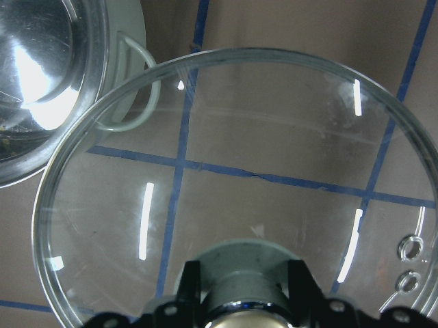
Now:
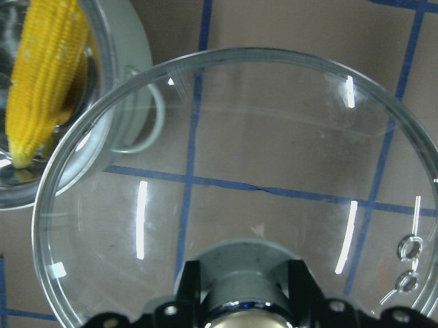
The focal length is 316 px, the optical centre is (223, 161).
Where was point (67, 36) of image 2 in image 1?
out of view
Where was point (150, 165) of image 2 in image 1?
[141, 149]
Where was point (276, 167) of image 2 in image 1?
[274, 154]
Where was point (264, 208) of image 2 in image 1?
[261, 197]
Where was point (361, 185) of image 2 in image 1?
[361, 175]
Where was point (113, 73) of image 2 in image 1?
[104, 42]
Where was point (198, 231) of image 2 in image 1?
[191, 220]
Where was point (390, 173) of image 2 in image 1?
[392, 163]
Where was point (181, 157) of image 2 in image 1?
[175, 141]
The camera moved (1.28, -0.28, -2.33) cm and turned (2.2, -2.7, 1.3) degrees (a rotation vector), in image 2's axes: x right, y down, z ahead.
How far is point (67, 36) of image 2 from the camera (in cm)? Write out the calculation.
In image 1: out of view, so can't triangulate
Depth by eye ~ 27.7 cm
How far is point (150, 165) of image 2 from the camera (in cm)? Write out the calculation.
In image 1: (141, 149)
Lens distortion: small
Corrected for the turn = (141, 149) rotated by (-2.2, 2.7, -1.3) degrees = (157, 163)
Parallax in x = 157 - 150 = 7 px, too small to triangulate
Depth by eye ~ 38.1 cm
